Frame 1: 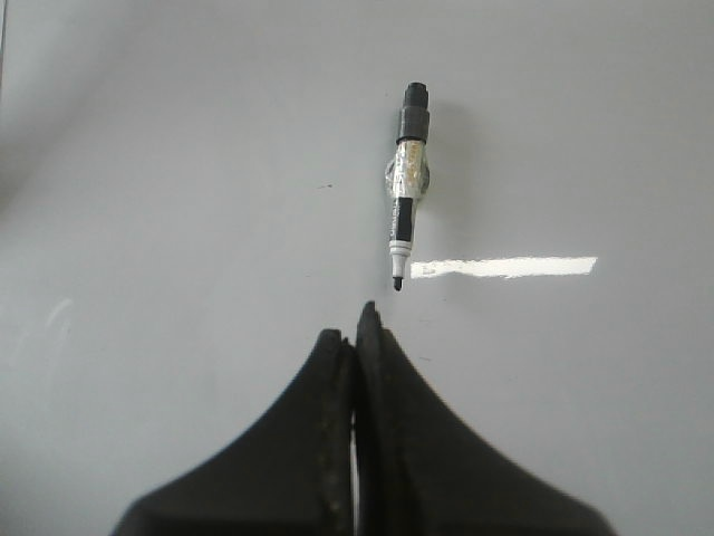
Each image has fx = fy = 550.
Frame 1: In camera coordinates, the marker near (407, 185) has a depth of 34 cm.
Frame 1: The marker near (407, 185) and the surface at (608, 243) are 14 cm apart.
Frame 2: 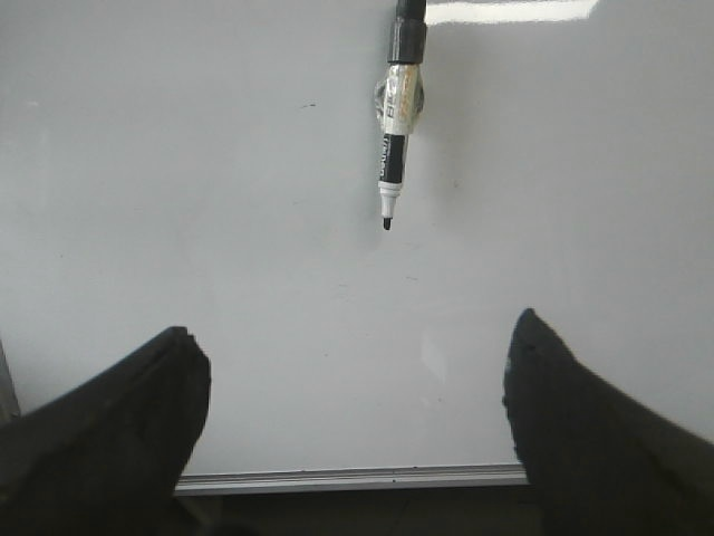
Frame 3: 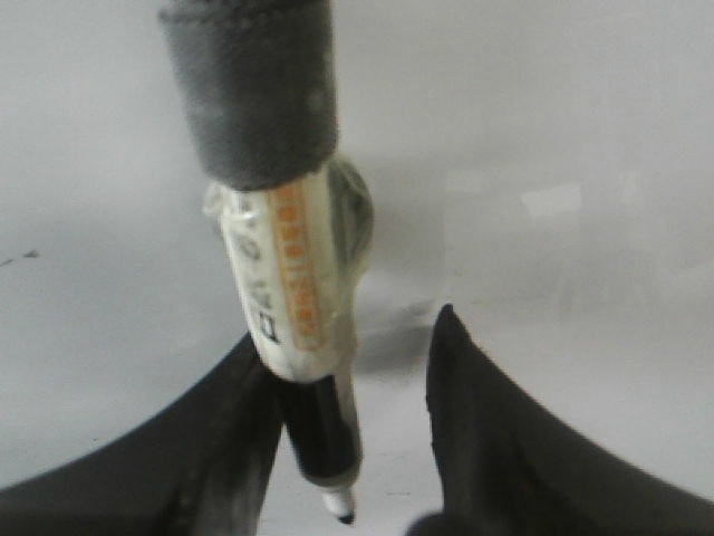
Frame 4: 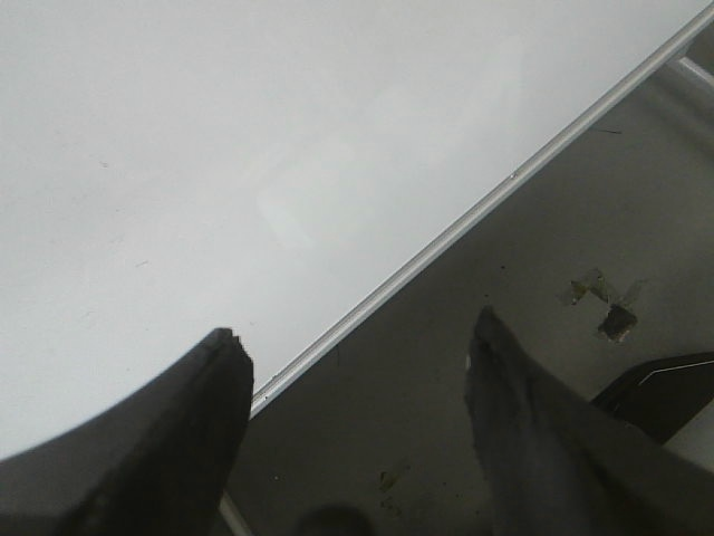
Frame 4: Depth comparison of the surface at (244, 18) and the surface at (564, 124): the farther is the surface at (564, 124).
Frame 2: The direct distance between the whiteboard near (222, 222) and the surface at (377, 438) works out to 20 cm.
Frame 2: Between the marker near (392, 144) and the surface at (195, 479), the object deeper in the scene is the surface at (195, 479).
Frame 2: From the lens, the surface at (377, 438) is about 42 cm away.
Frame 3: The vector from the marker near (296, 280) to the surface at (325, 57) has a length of 3 cm.
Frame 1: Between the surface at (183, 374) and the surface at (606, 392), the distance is 27 cm.
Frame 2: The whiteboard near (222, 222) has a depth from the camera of 36 cm.
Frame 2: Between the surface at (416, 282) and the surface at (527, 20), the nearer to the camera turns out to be the surface at (527, 20).
